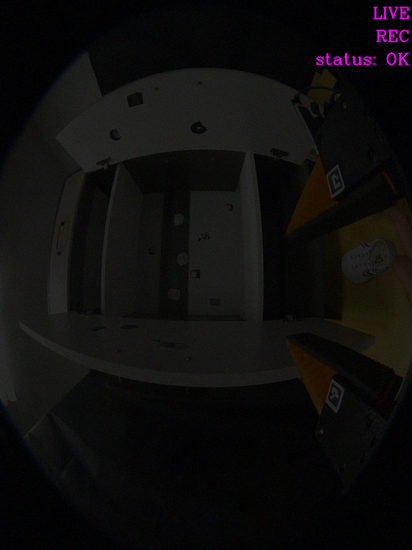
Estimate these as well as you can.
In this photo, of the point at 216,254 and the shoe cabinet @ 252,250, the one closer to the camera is the shoe cabinet @ 252,250.
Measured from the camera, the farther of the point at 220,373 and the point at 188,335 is the point at 188,335.
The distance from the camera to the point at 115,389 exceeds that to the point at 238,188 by 11.7 cm.
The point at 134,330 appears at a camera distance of 28.7 cm.
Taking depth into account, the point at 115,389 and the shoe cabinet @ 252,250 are 98.6 cm apart.
